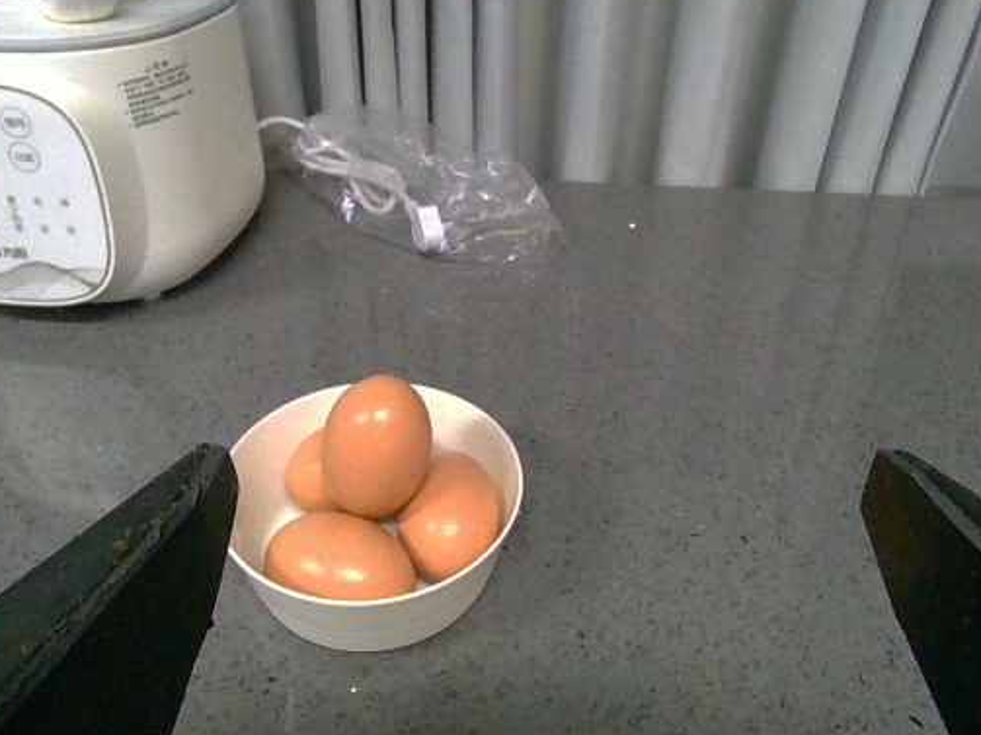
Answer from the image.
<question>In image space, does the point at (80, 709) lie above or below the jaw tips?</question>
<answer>In the frame, the point at (80, 709) is below the jaw tips.</answer>
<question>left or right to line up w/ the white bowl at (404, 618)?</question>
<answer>It's left for the white bowl at (404, 618).</answer>
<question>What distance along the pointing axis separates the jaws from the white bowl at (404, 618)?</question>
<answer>0.100 metres or so.</answer>
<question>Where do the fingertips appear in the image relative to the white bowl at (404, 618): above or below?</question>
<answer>In the image, the fingertips are above the white bowl at (404, 618).</answer>
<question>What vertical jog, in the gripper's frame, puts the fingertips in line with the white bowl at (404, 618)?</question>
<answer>Shift 0.161 metres down.</answer>
